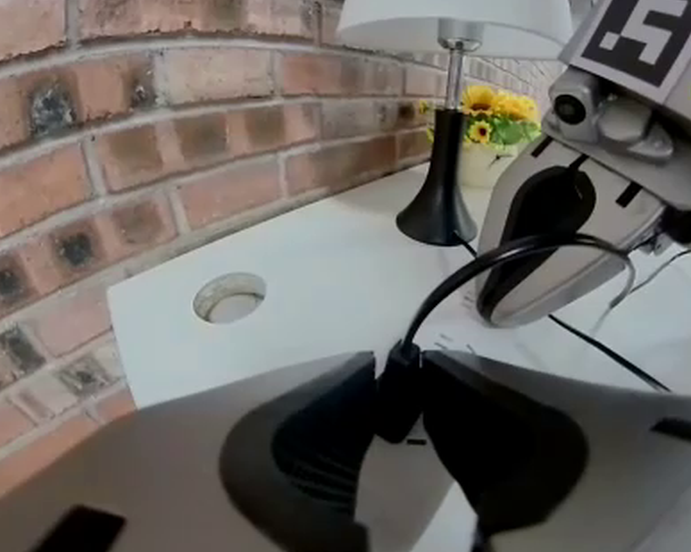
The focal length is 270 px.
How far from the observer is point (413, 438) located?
0.14m

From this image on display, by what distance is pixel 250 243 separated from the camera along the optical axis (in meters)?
0.27

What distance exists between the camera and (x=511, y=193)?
0.443 feet

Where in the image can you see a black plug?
(395, 397)

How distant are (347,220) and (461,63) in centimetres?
20.9

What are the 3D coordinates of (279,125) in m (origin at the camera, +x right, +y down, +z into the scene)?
(-0.078, -0.163, 0.268)

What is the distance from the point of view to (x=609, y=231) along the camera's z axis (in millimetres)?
83

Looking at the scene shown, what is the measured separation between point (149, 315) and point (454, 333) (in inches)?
8.91

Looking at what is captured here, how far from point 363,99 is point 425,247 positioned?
24.0 cm

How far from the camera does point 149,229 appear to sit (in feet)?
0.74

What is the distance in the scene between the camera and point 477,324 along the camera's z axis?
178mm

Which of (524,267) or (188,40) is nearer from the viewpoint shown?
(524,267)

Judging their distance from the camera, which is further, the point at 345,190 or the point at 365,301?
the point at 345,190

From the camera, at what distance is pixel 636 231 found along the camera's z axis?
72mm

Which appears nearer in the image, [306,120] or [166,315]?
[166,315]

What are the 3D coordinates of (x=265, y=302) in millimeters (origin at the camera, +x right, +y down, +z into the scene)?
(-62, 21, 211)

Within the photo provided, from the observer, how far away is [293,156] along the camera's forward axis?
30.1cm

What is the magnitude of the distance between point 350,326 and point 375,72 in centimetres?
35.2
